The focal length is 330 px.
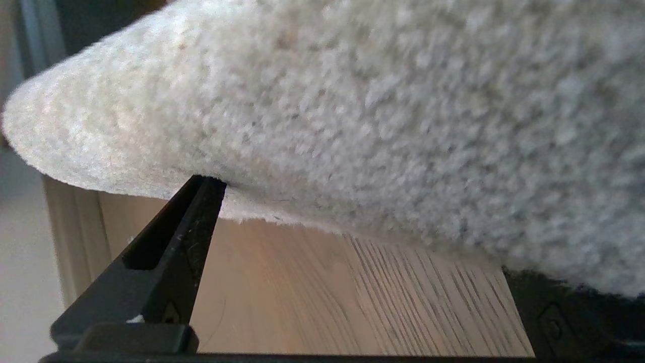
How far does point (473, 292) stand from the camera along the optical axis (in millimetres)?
184

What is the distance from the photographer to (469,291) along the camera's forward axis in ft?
0.607
